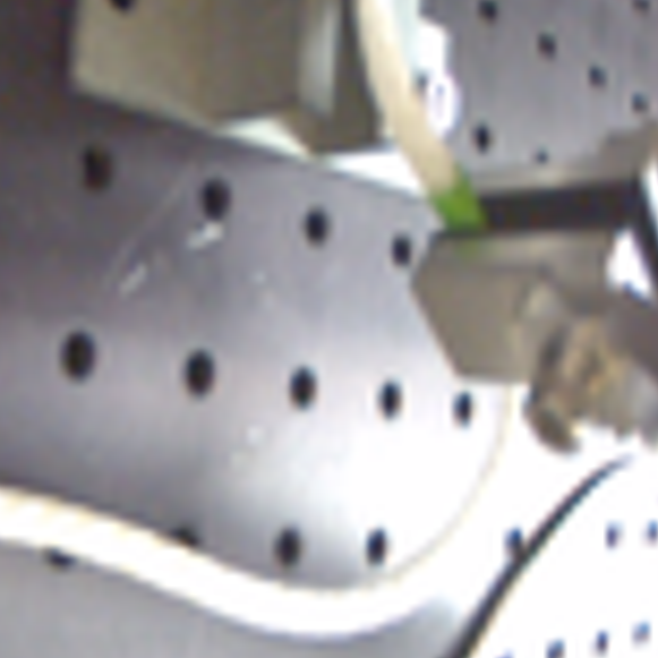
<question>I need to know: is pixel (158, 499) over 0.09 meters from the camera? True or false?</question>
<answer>true</answer>
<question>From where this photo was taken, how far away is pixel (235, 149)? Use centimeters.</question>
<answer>16.5 centimeters</answer>
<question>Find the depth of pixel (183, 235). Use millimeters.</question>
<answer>159 millimeters</answer>
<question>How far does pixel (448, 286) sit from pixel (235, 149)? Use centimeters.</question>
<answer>5.3 centimeters</answer>
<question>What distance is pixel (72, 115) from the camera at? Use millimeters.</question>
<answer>144 millimeters</answer>
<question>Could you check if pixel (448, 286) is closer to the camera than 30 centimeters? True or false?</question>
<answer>true</answer>
